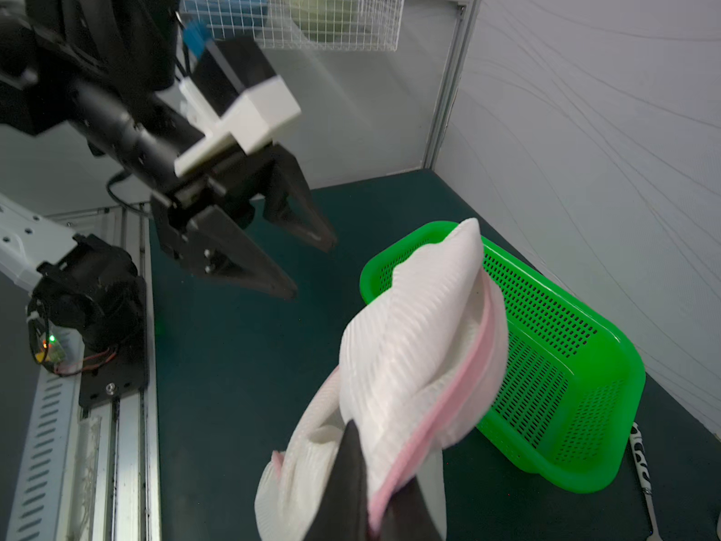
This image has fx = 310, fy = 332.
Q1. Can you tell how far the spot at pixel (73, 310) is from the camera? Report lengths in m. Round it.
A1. 0.37 metres

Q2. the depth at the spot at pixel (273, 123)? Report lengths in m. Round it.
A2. 0.17 metres

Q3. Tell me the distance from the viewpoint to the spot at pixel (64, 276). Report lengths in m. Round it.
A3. 0.35 metres

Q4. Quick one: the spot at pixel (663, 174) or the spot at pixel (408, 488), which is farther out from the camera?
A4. the spot at pixel (663, 174)

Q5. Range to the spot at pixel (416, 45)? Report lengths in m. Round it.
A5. 0.68 metres

